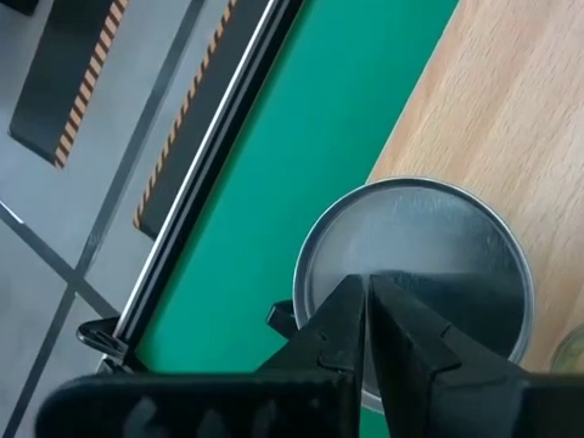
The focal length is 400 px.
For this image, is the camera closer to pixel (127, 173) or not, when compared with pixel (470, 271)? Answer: No
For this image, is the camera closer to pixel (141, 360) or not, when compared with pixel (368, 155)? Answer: No
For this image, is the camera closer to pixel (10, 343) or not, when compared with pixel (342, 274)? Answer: No
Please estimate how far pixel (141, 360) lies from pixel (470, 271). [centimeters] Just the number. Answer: 45.1
